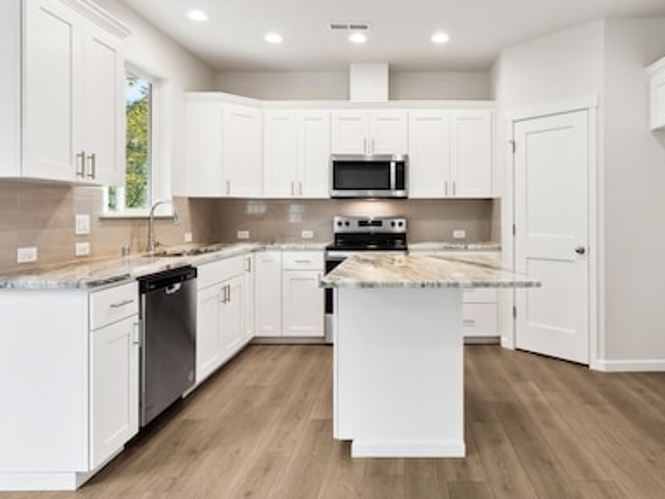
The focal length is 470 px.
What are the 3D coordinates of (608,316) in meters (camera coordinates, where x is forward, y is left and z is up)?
(3.58, -2.24, -0.54)

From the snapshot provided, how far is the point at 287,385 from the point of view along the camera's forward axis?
3.69 meters

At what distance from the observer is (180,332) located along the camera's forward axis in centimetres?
327

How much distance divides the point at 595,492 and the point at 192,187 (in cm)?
410

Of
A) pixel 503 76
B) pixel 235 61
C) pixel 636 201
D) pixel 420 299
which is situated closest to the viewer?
pixel 420 299

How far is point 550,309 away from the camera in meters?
3.98

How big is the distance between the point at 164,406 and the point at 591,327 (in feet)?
10.4

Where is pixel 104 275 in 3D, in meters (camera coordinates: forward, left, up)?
(2.54, 1.09, -0.12)

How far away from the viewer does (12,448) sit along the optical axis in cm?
245

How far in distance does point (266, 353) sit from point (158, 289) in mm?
1835

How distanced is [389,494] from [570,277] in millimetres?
2534

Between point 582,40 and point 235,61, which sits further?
point 235,61

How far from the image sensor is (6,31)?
91.4 inches

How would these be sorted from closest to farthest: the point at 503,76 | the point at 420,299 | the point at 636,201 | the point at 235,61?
the point at 420,299 < the point at 636,201 < the point at 503,76 < the point at 235,61

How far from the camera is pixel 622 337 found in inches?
140

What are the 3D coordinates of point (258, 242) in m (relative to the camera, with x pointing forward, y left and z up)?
(5.40, 0.77, 0.09)

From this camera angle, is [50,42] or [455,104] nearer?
[50,42]

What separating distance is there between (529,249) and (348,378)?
2.39 m

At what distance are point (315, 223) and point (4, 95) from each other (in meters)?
3.32

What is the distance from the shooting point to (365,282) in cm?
214

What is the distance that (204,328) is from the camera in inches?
146

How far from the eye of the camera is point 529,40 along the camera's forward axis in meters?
3.97
